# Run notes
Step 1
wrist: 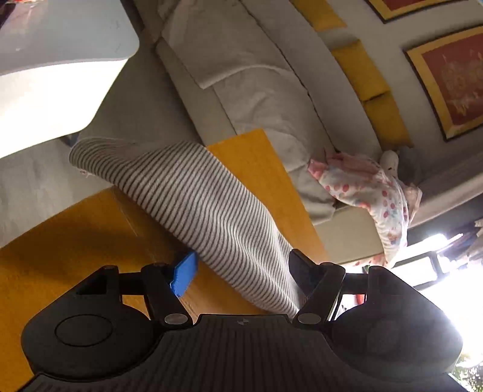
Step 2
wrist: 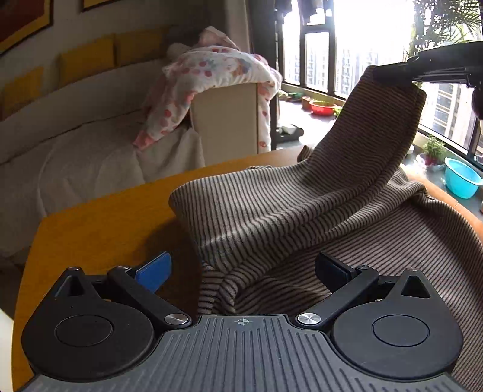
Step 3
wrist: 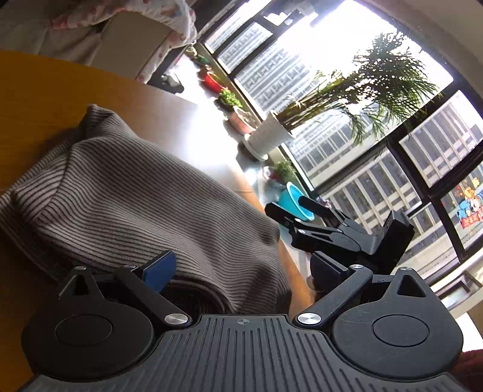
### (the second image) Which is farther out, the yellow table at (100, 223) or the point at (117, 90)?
The point at (117, 90).

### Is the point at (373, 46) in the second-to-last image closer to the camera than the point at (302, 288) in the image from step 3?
No.

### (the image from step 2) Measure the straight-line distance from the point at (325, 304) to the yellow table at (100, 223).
Around 26.1 cm.

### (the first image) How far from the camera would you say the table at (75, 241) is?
Around 10.5 cm.

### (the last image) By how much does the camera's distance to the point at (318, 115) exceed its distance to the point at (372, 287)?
Around 193.3 cm.

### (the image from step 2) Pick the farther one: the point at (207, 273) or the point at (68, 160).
The point at (68, 160).

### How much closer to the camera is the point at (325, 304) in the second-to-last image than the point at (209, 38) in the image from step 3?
312.9 cm.

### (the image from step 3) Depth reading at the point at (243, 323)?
Around 6.0 cm.

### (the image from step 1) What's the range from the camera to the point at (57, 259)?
Around 9.2 cm.

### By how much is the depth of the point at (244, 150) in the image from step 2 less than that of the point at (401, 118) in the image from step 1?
28.3 cm.

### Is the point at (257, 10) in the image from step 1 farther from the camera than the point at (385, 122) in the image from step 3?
No.

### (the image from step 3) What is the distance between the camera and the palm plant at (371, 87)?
Around 157.1 cm.

